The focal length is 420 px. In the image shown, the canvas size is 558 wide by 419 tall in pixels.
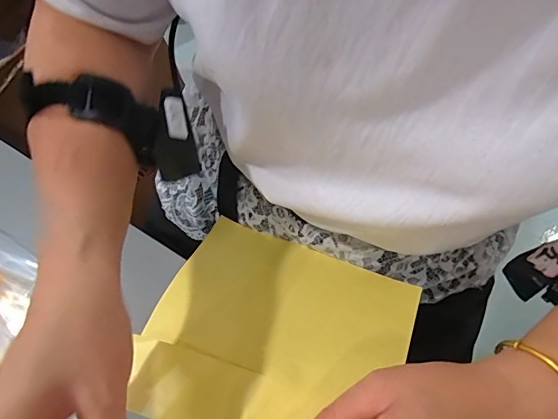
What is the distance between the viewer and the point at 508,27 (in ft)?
0.568

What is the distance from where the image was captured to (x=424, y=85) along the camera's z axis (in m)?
0.208

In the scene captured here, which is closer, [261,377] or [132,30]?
[261,377]

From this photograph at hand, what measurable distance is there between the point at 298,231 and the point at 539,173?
0.672 ft

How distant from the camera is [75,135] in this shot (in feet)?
0.848

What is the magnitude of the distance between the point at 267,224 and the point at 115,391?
0.694 ft

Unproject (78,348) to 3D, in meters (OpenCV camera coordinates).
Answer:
(-0.097, 0.068, 0.200)

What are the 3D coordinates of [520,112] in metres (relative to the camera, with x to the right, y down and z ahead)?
(0.115, -0.046, 0.198)

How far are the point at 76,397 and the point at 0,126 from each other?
0.634 meters

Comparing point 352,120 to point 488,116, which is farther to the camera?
point 352,120

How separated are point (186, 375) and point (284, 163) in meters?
0.167

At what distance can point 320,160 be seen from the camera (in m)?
0.285

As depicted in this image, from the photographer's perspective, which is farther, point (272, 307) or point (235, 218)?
point (235, 218)

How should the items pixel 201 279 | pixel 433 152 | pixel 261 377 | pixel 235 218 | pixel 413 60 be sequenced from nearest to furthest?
1. pixel 413 60
2. pixel 433 152
3. pixel 261 377
4. pixel 201 279
5. pixel 235 218

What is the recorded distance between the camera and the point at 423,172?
24.5 centimetres

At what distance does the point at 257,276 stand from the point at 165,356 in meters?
0.100

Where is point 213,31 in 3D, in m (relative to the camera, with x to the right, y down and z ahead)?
(-0.035, -0.094, 0.227)

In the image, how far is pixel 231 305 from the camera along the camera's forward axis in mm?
331

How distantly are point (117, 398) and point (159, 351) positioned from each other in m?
0.094

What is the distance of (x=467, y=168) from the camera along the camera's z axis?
8.79 inches

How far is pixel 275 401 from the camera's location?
0.864 ft

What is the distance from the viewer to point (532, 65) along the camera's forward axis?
0.601 feet

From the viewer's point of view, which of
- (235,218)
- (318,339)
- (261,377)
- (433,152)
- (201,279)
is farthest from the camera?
(235,218)
